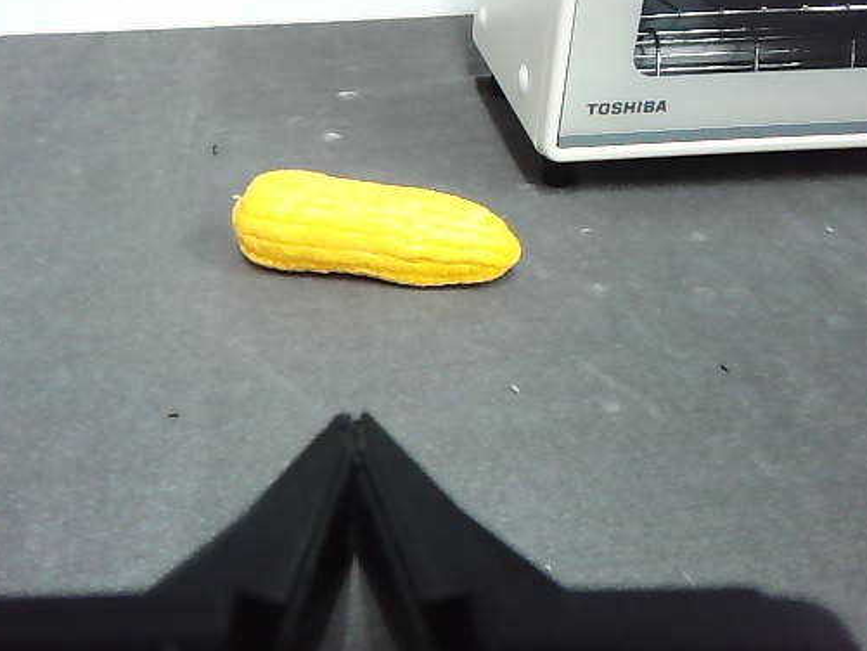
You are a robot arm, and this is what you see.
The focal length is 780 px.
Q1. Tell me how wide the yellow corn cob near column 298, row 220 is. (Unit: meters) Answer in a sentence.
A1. The yellow corn cob near column 298, row 220 measures 0.044 meters across.

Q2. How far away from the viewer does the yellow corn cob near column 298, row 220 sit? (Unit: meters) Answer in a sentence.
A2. The z-distance from the camera to the yellow corn cob near column 298, row 220 is 0.355 meters.

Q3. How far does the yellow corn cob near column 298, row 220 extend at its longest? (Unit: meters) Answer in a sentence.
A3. The physical length of the yellow corn cob near column 298, row 220 comes to roughly 0.134 meters.

